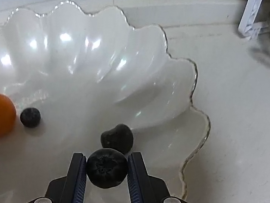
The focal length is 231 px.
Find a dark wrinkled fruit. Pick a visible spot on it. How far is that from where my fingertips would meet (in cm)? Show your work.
Where the fingertips would meet: pixel (108, 160), depth ≈ 12.9 cm
Dark wrinkled fruit: pixel (117, 137), depth ≈ 19.9 cm
Forward = object depth - fingertip depth = 19.9 - 12.9 = 7.0 cm
Right of the fingertips ≈ 0.9 cm
Down from the fingertips ≈ -0.2 cm
Total distance = sqrt(forward^2 + right^2 + down^2) = sqrt(7.0^2 + 0.9^2 + (-0.2)^2) = 7.1 cm
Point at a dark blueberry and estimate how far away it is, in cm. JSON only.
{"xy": [106, 168], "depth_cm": 11.5}
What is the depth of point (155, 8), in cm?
32.8
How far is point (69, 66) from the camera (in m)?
0.279
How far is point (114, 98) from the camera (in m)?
0.249
